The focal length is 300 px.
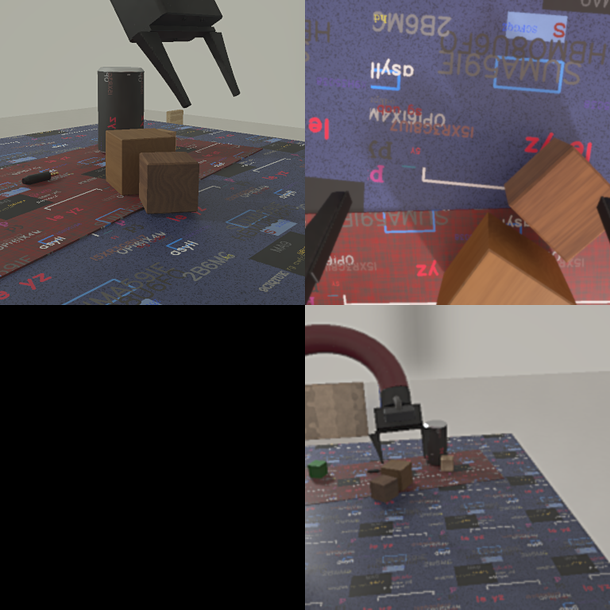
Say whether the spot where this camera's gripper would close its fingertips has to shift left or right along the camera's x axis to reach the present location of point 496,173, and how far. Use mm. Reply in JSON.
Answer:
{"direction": "right", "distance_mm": 22}

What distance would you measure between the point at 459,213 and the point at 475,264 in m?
0.058

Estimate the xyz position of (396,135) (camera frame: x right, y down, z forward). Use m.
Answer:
(-0.044, -0.012, 0.220)

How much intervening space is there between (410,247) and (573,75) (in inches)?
6.70

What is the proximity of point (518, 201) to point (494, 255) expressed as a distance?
32 millimetres

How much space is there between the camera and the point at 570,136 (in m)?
0.209

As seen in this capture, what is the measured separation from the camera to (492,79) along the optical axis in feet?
0.682

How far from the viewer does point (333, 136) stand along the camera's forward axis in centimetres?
22.4

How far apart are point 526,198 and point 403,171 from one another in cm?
9.6

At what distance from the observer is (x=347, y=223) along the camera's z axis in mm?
232

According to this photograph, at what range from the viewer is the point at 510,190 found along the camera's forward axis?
0.191 metres

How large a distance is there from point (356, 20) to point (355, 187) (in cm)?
11.8

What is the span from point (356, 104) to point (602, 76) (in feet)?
0.560

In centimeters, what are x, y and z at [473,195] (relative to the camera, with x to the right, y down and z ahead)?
(1.2, 3.2, 22.2)

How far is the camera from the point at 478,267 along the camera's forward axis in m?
0.165

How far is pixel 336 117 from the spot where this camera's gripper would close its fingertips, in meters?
0.146

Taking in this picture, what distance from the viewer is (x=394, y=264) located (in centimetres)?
23.3

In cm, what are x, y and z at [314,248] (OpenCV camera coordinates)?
(-4.5, 3.1, 9.8)

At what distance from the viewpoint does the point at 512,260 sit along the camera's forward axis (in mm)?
168

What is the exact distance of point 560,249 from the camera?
0.170 meters
